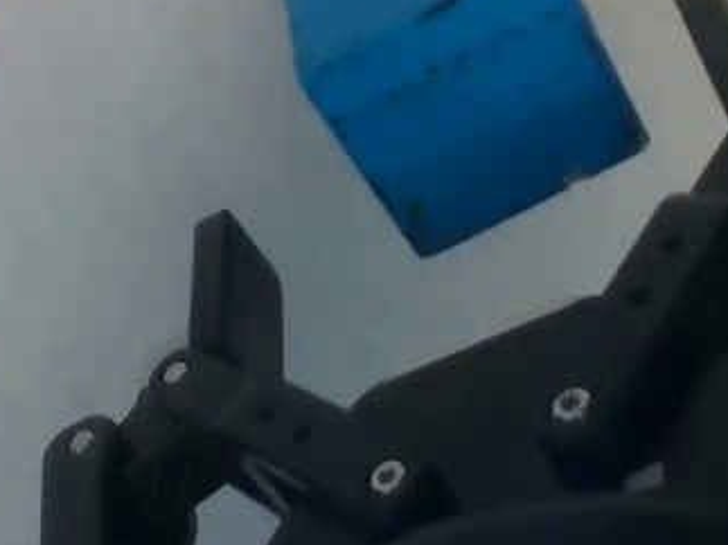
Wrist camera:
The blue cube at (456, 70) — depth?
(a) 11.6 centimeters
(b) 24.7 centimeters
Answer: b
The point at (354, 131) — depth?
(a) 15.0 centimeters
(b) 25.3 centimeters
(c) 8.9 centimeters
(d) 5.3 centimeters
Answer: b
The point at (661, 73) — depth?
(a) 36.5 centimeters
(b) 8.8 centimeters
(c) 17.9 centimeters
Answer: a
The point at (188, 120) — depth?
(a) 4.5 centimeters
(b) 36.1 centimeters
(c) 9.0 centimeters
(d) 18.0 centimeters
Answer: b
